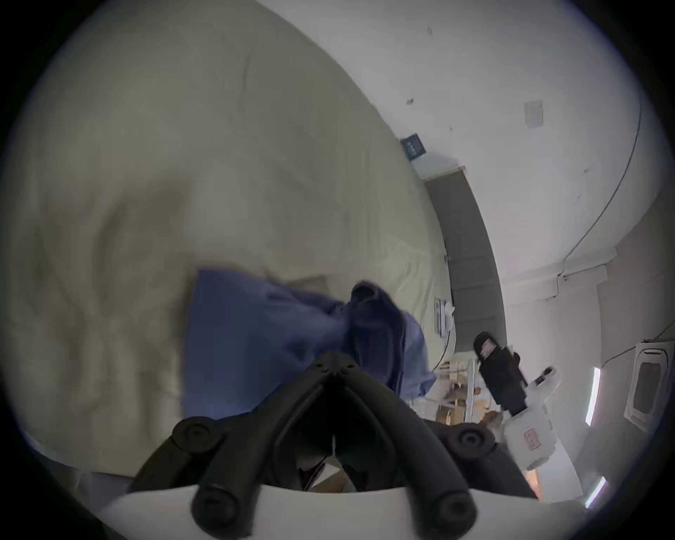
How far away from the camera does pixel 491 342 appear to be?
20.2cm

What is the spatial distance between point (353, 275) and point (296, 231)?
10.3 centimetres

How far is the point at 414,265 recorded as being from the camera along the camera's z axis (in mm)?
523

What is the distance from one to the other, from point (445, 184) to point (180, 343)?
1.435 m

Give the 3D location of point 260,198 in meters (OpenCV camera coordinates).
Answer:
(-0.070, -0.065, 0.163)

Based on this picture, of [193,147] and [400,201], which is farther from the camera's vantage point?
[400,201]

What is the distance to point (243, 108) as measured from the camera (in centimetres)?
15.3

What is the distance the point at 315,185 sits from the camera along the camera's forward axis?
0.759 feet

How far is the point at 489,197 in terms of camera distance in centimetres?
136.5

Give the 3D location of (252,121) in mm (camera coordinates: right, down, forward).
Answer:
(-92, -161, 163)

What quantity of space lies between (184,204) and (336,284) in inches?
6.78

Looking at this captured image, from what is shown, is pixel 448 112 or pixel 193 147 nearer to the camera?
pixel 193 147

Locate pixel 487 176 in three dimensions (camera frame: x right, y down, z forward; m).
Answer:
(1.161, -0.734, 1.154)

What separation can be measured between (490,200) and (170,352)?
2.102 metres

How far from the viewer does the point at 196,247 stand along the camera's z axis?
0.372 ft

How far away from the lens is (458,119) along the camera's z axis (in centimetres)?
78.7

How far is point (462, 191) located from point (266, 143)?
1262 millimetres

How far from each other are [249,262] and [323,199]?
0.135 meters

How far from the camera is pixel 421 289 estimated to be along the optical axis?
0.547m

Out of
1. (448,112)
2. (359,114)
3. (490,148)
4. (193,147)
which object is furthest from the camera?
(490,148)

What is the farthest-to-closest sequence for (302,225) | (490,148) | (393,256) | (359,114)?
1. (490,148)
2. (359,114)
3. (393,256)
4. (302,225)

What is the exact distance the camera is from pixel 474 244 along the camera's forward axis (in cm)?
91.6

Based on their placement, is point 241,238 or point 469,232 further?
point 469,232
